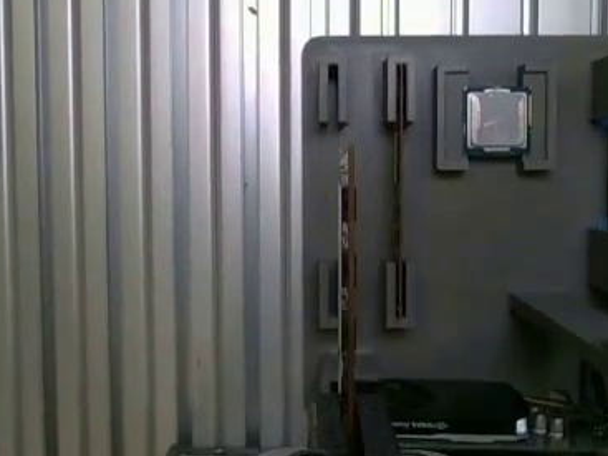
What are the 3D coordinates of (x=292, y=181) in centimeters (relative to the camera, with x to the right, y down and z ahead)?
(-0.7, -2.7, 37.3)

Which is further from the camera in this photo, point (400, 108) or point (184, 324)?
point (184, 324)

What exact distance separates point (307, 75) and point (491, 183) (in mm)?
119

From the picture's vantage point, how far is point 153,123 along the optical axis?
372 millimetres

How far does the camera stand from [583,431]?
0.313 m

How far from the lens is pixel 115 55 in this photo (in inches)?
14.53

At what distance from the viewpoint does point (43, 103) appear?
37.2 centimetres

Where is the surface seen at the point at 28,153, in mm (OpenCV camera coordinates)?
(-158, -43, 373)

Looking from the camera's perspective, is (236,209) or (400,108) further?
(236,209)

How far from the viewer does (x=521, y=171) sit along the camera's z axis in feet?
1.197

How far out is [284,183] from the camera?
0.374 meters

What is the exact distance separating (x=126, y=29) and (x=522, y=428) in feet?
0.969

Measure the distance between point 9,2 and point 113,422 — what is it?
0.820 ft

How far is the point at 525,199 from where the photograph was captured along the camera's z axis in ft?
1.203

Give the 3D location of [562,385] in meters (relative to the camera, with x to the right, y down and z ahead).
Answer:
(0.147, 0.090, 0.375)

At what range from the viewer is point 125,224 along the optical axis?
0.377 meters

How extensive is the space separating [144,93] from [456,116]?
17.5cm

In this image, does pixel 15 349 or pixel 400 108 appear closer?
pixel 400 108

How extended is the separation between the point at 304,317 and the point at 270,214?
0.062m

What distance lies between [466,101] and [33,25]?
0.810 feet

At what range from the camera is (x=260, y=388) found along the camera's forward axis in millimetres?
384
